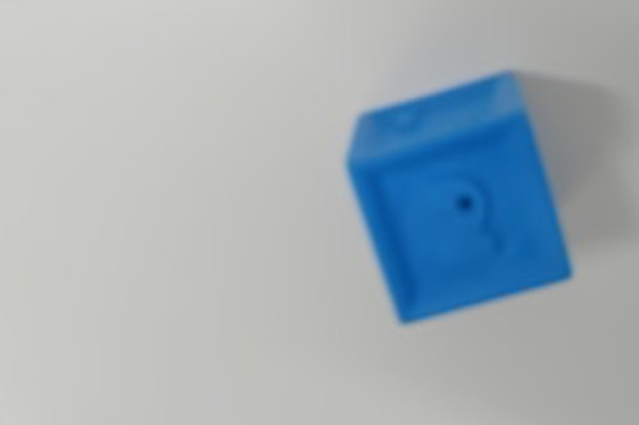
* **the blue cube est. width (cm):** 5.3
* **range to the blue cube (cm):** 30.2
